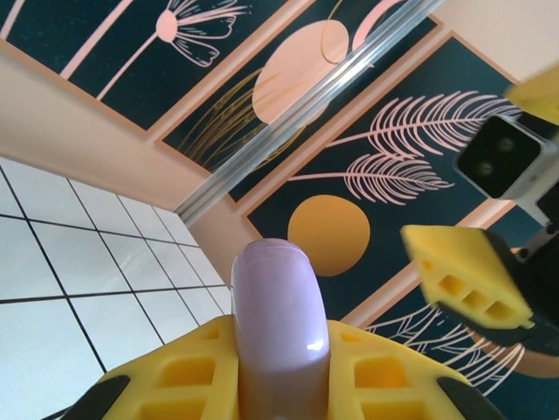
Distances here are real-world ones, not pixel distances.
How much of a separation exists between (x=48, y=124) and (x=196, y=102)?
0.227 m

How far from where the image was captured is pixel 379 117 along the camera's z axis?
76.7 centimetres

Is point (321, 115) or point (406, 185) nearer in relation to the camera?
point (406, 185)

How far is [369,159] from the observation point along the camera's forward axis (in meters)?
0.757

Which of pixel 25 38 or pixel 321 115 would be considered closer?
pixel 25 38

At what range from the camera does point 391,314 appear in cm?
69.1

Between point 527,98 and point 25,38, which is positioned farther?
point 25,38

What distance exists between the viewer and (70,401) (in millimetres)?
262

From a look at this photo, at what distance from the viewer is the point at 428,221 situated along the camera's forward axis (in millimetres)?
703

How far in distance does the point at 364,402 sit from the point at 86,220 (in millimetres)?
479

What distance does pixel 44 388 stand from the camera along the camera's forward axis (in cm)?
25.3

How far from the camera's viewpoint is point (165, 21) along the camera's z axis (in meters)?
0.438

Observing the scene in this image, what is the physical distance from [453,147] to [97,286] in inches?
27.27

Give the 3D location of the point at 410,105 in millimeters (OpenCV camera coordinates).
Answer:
(292, -233, 753)

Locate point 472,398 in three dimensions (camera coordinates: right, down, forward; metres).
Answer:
(0.033, 0.032, 0.059)

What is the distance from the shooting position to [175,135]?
0.619m

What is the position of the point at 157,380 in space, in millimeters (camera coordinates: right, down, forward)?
(-23, 31, 64)

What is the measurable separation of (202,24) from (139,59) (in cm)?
10.0

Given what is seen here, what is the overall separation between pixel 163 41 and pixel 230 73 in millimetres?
145

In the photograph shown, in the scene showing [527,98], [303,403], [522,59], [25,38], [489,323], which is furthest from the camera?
[522,59]

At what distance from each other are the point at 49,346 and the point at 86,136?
1.044ft

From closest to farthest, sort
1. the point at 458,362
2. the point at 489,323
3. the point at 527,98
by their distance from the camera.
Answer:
the point at 527,98, the point at 489,323, the point at 458,362

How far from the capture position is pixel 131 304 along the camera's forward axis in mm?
408
